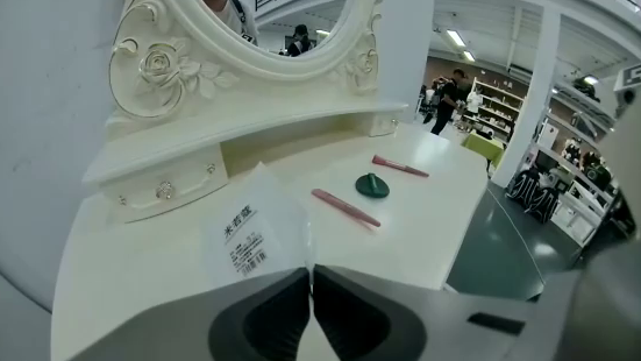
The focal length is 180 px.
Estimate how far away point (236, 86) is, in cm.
29.9
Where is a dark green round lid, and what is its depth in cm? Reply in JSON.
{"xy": [371, 188], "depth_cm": 26.0}
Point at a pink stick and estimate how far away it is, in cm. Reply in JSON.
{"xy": [344, 209], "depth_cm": 23.5}
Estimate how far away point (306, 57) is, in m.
0.351
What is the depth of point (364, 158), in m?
0.362
